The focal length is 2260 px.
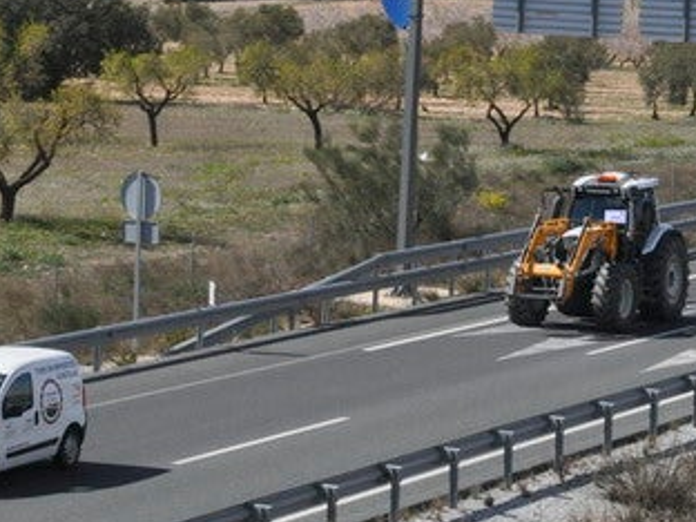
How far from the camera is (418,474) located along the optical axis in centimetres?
2342

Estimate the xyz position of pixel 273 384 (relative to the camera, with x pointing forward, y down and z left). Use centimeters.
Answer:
(2983, 163, 99)

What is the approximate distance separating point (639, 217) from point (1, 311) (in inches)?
395

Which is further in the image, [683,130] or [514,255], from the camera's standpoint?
[683,130]

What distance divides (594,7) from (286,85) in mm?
40455

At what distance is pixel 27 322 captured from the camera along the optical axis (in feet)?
113

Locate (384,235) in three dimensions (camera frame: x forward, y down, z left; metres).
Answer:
(43.71, -0.50, -0.71)

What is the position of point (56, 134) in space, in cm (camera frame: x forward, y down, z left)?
(5716, -320, 740)

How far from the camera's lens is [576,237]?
114 ft

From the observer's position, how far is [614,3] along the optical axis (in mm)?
37465

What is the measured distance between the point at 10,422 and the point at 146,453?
223cm

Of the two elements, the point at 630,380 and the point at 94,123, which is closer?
the point at 630,380

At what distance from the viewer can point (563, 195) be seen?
3515cm

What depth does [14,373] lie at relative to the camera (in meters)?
23.8

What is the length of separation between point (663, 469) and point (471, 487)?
204 centimetres

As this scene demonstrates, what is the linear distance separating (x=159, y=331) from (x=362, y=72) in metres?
48.9

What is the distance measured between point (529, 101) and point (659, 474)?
5696cm

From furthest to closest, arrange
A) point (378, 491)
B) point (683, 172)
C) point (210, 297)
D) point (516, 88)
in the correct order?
point (516, 88) → point (683, 172) → point (210, 297) → point (378, 491)

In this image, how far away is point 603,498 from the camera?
23.3 meters

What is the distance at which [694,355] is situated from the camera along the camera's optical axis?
3243 cm

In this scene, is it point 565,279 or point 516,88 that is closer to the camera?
point 565,279

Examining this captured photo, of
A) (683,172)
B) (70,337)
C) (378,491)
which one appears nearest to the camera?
(378,491)

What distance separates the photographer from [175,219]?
182 feet
